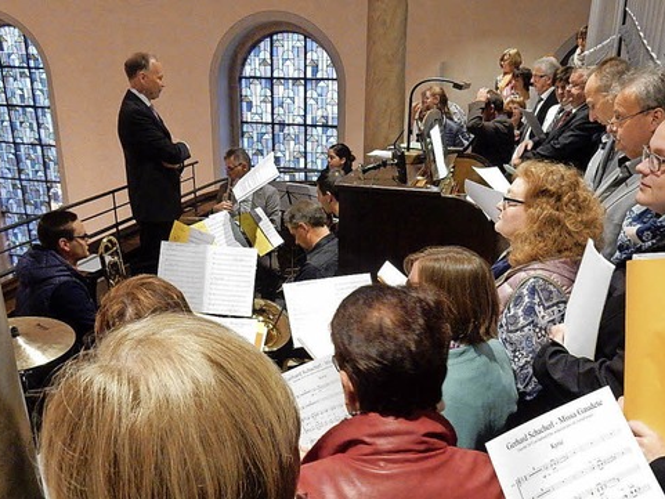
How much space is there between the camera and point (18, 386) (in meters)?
1.23

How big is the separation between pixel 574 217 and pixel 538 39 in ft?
21.5

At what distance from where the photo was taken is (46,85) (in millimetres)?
10075

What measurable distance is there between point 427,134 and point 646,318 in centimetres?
258

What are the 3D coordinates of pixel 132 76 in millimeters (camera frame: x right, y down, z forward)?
(-1283, -1109, 3942)

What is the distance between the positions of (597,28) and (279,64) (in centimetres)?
572

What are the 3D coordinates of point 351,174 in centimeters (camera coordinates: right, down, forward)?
(12, -45, 368)

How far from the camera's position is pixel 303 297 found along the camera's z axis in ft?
6.44

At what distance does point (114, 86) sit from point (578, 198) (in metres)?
8.86

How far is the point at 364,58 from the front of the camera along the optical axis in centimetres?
854

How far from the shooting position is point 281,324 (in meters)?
2.63

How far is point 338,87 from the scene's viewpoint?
9014 millimetres

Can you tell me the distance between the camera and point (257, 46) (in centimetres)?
949

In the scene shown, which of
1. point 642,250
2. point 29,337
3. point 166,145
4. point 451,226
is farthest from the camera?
point 166,145

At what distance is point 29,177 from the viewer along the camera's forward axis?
10.8m

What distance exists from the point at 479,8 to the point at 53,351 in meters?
7.21

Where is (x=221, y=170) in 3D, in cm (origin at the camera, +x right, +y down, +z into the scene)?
(-171, -122, 945)

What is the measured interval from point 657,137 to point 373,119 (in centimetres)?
495

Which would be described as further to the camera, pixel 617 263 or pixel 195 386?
pixel 617 263

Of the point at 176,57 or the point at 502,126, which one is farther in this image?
the point at 176,57

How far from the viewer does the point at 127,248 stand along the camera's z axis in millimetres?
6190

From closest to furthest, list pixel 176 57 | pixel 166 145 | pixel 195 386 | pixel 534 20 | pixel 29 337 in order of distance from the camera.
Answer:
pixel 195 386, pixel 29 337, pixel 166 145, pixel 534 20, pixel 176 57

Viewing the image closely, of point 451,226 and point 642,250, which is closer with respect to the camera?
point 642,250
